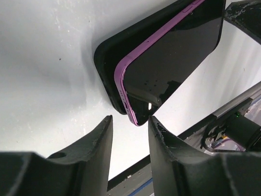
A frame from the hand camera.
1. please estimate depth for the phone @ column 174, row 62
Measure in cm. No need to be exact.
around 17 centimeters
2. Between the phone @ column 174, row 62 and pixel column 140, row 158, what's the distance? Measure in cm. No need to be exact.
around 16 centimeters
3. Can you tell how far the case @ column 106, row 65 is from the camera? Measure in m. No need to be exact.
around 0.14 meters
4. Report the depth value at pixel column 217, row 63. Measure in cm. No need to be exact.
around 28 centimeters
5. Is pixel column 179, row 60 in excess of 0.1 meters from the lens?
yes
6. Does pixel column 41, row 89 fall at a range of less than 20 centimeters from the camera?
yes
